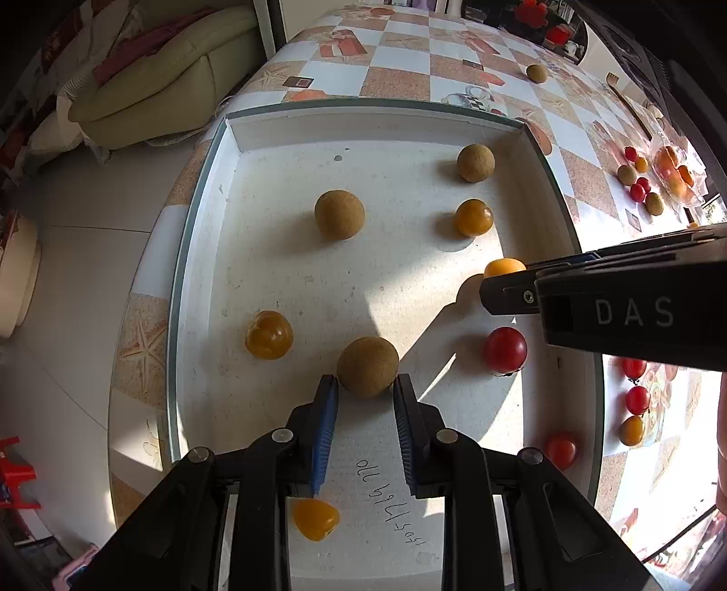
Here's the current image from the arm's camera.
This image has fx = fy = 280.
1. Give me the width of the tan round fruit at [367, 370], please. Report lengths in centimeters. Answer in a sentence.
The physical width of the tan round fruit at [367, 370] comes out to 2.4 centimeters.
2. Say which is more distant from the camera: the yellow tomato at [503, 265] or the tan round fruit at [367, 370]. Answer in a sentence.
Between the yellow tomato at [503, 265] and the tan round fruit at [367, 370], the object deeper in the scene is the yellow tomato.
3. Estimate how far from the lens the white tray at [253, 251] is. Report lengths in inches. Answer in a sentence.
The camera sees the white tray at [253, 251] at a depth of 5.8 inches.
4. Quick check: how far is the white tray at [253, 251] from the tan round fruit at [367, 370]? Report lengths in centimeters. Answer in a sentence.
Between the white tray at [253, 251] and the tan round fruit at [367, 370], the distance is 9.3 centimeters.
